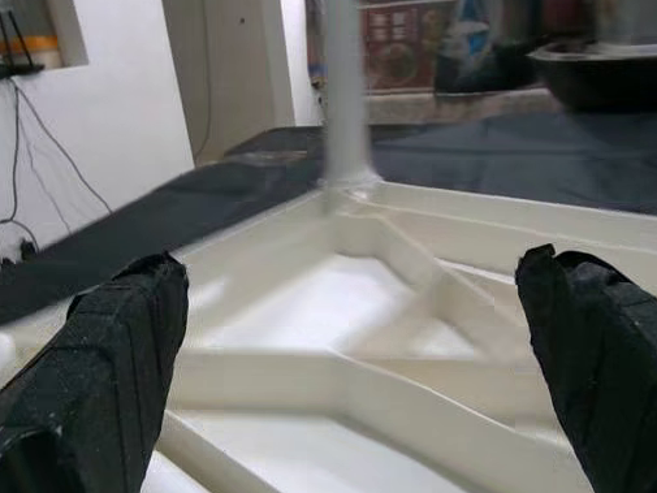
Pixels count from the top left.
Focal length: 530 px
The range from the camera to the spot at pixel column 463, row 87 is 107.8 cm.
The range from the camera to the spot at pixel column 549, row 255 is 9.5 cm.
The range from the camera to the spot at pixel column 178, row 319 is 10.2 cm.
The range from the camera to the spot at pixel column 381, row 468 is 20.2 cm.
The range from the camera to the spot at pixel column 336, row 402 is 22.6 cm.
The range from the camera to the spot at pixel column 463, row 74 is 107.1 cm.
